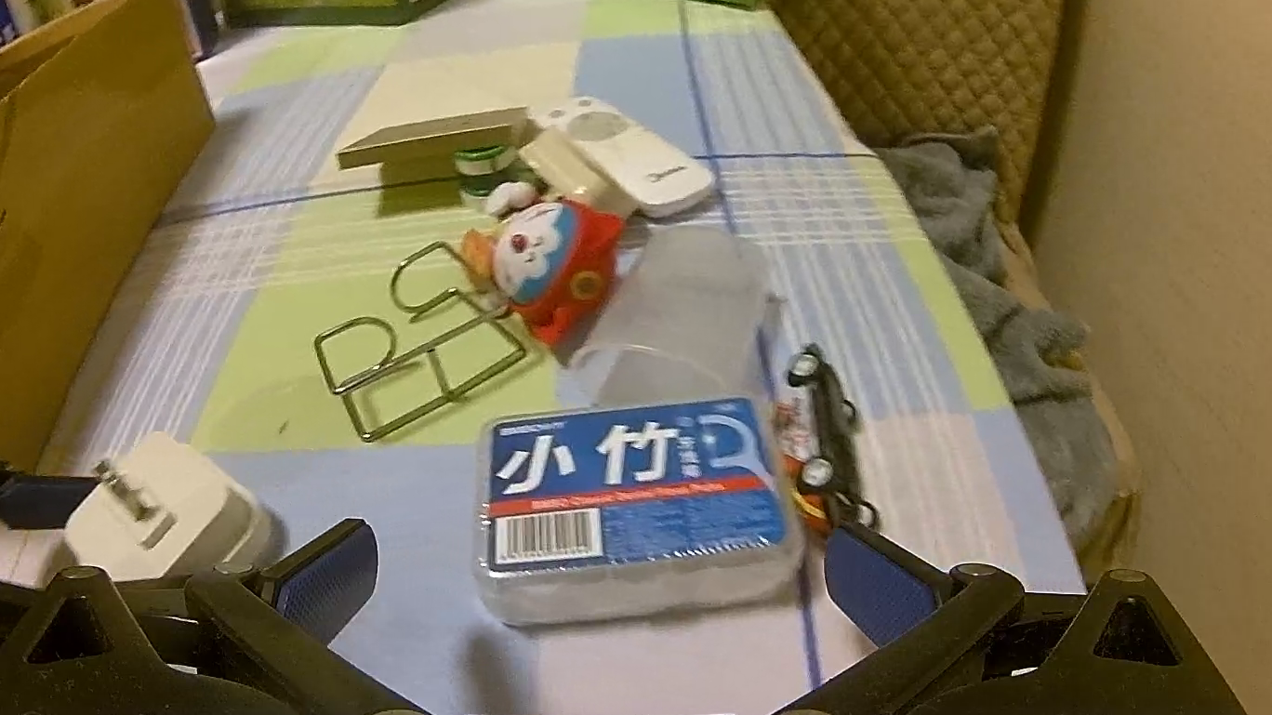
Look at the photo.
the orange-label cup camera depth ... not visible
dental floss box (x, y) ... (635, 509)
